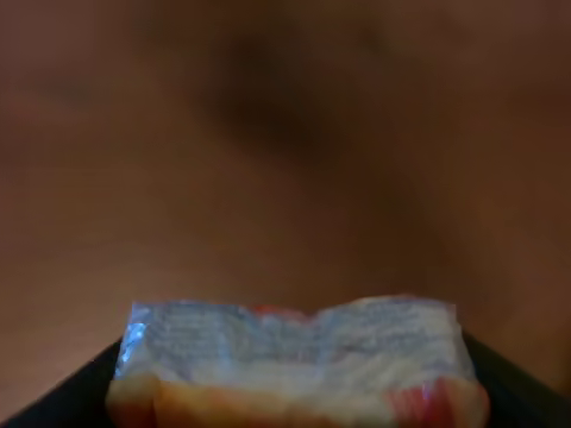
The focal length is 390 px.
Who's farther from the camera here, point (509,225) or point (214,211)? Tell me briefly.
Depth comparison of point (509,225) and point (214,211): the farther is point (509,225).
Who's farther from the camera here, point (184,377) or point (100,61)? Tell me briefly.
Depth comparison of point (184,377) and point (100,61): the farther is point (100,61).
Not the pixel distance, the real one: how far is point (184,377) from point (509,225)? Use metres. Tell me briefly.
The 3D distance between point (184,377) and point (509,225) comes to 0.332 metres.
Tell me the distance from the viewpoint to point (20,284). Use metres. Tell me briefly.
Point (20,284) has a depth from the camera of 0.245 metres.
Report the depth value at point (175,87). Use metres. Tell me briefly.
Seen from the camera, point (175,87) lies at a depth of 0.269 metres.
